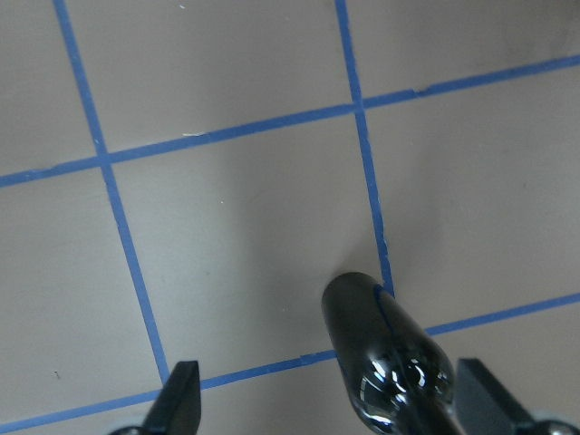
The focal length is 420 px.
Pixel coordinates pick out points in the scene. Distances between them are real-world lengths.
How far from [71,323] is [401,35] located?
1.375 feet

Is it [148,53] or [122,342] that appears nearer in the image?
[148,53]

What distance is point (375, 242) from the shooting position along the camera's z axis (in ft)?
1.373

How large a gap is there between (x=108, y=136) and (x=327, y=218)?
21.8 centimetres

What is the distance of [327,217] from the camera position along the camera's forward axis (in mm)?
411

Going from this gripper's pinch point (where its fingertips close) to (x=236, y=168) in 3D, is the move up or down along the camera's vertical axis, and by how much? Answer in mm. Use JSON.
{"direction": "up", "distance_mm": 104}

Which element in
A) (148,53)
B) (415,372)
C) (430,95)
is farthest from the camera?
(430,95)

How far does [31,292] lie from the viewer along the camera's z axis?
402 mm

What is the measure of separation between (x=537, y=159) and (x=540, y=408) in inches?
10.93

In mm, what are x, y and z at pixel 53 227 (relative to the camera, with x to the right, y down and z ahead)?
(-226, 10, 393)

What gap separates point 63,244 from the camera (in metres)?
0.396

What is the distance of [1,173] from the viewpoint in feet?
1.250

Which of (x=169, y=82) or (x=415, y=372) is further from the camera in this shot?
(x=169, y=82)

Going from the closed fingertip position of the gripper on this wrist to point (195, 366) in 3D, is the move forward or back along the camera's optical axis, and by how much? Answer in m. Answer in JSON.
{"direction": "back", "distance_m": 0.021}

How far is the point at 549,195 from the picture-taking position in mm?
423

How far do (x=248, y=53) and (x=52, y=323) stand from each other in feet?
1.051

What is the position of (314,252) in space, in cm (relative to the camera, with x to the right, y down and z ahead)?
(2.1, 3.5, 41.6)

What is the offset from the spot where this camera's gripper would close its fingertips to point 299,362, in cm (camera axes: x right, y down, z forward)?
(-0.6, 9.3, 27.4)

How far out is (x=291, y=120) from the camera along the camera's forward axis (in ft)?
1.286

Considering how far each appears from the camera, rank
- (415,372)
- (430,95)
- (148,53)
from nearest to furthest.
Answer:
1. (415,372)
2. (148,53)
3. (430,95)

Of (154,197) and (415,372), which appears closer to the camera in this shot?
(415,372)

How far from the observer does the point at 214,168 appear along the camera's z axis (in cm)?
39.4

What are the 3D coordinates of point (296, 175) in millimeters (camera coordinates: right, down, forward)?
(3, -40, 401)

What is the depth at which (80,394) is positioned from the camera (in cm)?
42.3

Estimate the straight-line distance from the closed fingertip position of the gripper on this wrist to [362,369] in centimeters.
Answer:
12.5

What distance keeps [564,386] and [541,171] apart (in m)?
0.244

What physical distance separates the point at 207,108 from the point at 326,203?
0.143m
